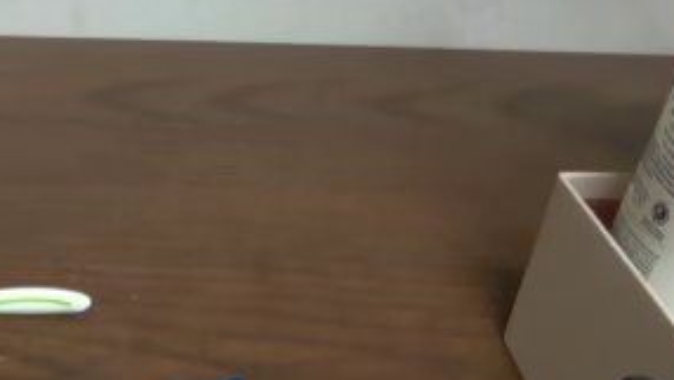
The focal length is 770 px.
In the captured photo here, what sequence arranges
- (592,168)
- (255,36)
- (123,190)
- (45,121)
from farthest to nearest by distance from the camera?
(255,36)
(592,168)
(45,121)
(123,190)

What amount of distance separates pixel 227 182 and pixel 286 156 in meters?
0.048

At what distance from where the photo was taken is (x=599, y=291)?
29.1 cm

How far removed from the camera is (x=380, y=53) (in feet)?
2.073

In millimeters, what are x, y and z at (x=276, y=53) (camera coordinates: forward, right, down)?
(607, -49, -109)

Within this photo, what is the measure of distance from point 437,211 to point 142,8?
0.292 metres

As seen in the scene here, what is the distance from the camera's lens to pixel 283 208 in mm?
433

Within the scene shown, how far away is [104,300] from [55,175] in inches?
4.35

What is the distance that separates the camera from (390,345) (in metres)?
0.357

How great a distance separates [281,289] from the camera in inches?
14.85

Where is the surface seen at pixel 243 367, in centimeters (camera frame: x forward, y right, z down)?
(33.1, -4.1, 7.6)

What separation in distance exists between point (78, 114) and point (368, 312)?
0.244 meters

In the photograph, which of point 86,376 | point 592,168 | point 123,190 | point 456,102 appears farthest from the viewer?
point 456,102

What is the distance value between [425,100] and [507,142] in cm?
7.1

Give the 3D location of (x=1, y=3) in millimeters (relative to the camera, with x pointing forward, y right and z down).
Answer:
(559, -261, -145)

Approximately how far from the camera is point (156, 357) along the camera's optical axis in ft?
1.076

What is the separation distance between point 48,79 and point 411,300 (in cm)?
30.6

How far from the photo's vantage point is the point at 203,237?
0.401 metres

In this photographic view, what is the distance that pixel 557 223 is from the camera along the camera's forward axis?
12.77 inches

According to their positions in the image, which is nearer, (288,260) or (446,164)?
(288,260)

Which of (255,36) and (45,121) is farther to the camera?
(255,36)

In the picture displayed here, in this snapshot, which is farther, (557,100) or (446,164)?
(557,100)

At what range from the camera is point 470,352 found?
36.1cm
